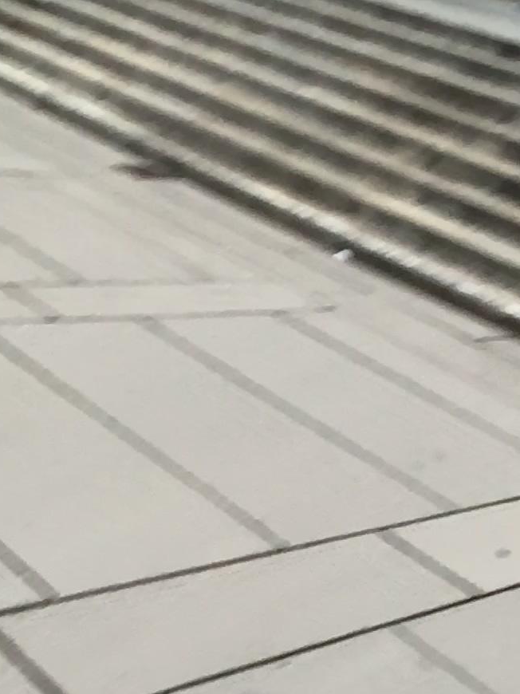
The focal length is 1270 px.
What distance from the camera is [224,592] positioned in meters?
3.13

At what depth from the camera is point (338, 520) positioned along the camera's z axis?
370 centimetres

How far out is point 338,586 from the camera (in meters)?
3.30

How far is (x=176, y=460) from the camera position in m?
3.87

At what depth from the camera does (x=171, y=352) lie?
188 inches

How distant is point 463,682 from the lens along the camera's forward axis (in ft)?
9.71
